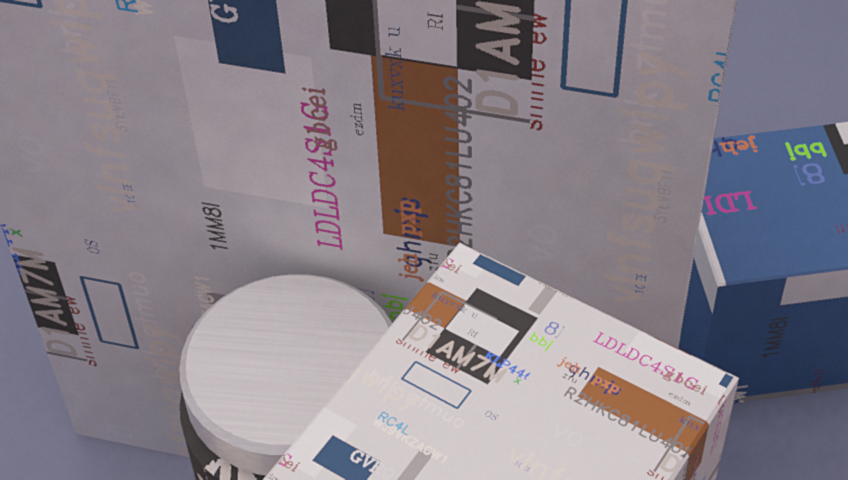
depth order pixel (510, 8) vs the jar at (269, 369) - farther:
The jar at (269, 369).
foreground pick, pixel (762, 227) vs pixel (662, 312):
Pixel (662, 312).
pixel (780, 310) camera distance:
0.524 meters.
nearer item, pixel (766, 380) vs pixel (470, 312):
Pixel (470, 312).
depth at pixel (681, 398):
0.321 meters.
